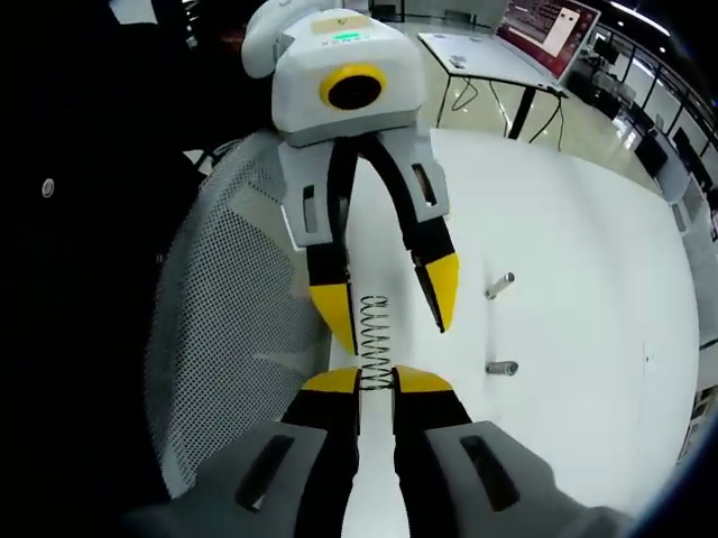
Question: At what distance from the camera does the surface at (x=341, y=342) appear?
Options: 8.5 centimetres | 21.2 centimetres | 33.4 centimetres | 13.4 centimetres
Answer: 13.4 centimetres

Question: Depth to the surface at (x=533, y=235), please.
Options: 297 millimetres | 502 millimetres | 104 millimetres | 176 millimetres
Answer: 297 millimetres

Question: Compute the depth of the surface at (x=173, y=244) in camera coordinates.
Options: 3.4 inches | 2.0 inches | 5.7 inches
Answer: 5.7 inches

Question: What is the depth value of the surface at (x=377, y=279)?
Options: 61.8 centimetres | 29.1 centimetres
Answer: 29.1 centimetres

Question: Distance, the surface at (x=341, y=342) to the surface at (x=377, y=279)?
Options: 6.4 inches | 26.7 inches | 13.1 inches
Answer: 6.4 inches

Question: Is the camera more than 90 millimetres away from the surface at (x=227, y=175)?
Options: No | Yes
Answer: Yes

